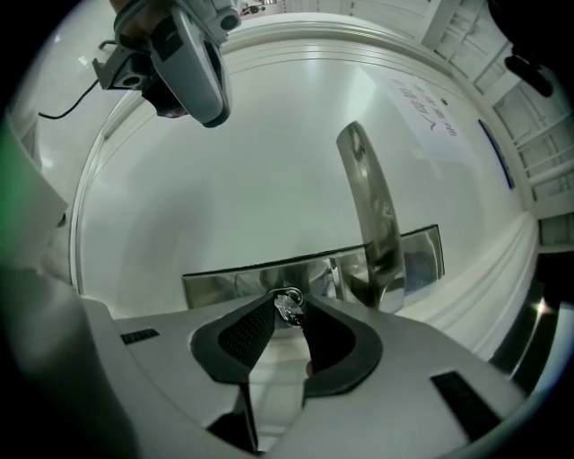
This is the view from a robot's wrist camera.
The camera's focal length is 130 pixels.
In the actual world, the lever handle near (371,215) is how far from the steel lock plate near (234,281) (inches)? approx 5.6 in
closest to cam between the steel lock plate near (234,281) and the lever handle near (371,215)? The lever handle is closer.
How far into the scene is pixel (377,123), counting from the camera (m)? I'd estimate 0.154 m.
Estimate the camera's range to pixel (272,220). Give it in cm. Pixel (272,220) sits about 14.7 cm away.
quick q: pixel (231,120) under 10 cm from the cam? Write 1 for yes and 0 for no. 0
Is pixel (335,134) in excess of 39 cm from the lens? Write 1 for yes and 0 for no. 0
